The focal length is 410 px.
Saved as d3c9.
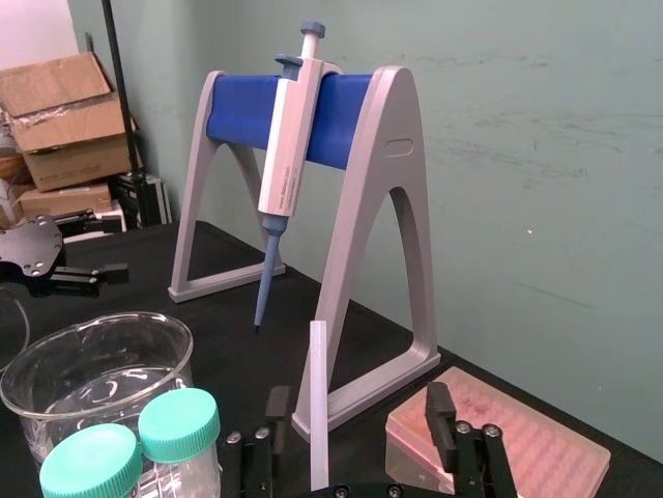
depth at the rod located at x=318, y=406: 16.1 centimetres.
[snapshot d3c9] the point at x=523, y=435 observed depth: 26.3 centimetres.
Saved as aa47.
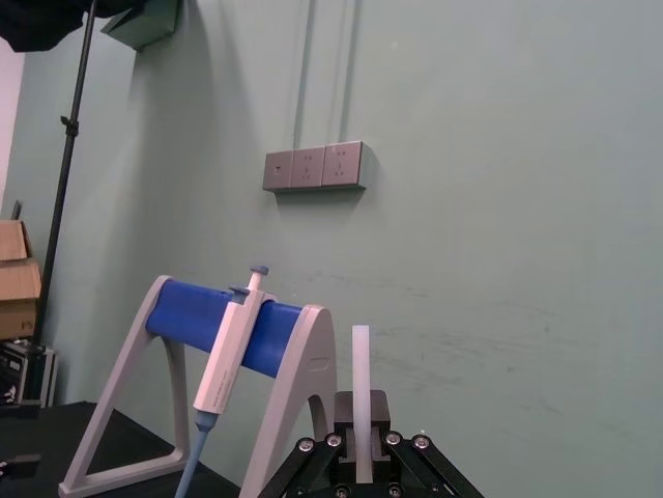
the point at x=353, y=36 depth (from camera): 87.1 centimetres.
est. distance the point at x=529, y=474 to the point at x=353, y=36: 87.2 centimetres.
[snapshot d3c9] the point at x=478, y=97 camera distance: 61.1 centimetres.
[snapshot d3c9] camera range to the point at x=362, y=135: 26.8 centimetres.
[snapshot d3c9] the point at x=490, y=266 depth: 66.8 centimetres.
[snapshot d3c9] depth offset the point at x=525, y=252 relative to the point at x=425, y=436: 35.7 centimetres.
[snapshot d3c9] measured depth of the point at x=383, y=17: 69.8 centimetres.
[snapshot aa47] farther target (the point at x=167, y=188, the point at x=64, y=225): The point at x=64, y=225.
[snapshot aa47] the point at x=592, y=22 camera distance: 61.1 centimetres.
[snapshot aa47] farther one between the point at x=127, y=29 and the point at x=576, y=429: The point at x=127, y=29.
